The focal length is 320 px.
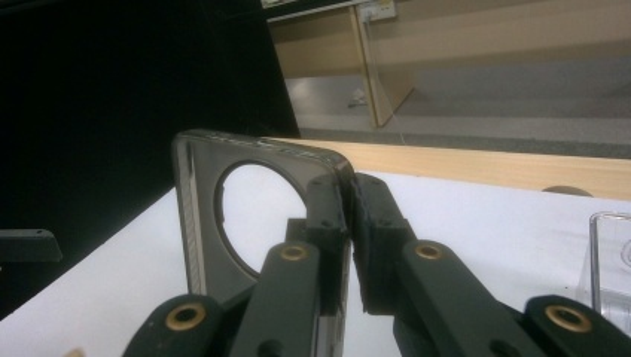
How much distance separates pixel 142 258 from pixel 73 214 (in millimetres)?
821

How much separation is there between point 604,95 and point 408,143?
0.956 metres

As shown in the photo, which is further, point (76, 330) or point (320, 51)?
point (320, 51)

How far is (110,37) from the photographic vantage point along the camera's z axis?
107.9cm

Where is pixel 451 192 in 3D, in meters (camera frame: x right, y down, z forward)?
(0.155, 0.016, 0.367)

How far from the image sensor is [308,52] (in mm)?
1840

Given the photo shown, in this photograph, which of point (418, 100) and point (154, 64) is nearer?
point (154, 64)

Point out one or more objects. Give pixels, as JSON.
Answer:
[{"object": "case wall", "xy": [261, 223]}]

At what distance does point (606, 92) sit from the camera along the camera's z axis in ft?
5.191

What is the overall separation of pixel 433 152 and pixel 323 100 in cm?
209.1

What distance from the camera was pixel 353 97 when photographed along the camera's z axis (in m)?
2.359

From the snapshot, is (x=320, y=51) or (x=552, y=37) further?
(x=320, y=51)

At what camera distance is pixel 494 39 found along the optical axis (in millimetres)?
1346

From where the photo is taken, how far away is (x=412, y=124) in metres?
1.839

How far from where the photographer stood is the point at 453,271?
0.061 metres

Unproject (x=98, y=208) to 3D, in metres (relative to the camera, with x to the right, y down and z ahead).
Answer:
(-0.737, 0.103, 1.095)

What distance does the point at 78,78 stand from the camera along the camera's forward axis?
3.290 ft

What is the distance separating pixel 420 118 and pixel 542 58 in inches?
26.00
